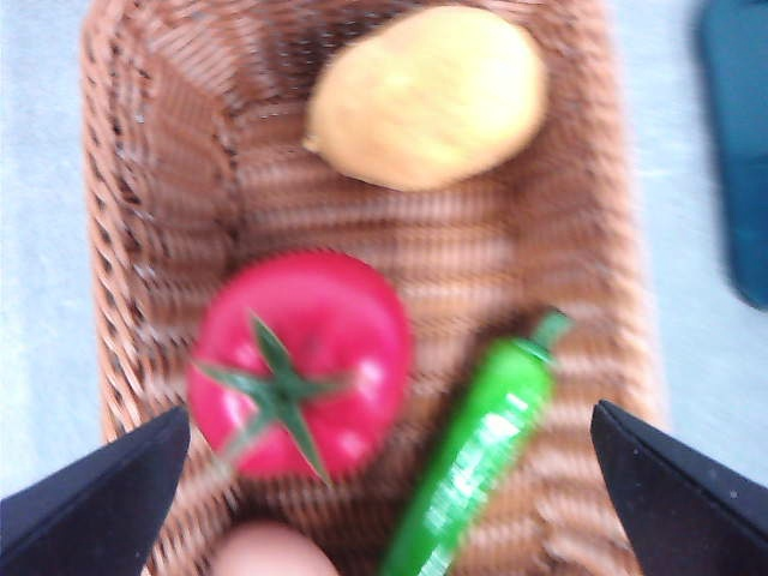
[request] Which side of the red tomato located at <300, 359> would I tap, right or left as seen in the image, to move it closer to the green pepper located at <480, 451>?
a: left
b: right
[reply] a
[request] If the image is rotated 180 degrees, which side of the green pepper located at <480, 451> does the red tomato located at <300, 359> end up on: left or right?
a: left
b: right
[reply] b
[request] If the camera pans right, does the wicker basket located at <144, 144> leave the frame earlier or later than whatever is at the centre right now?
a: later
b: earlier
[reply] b
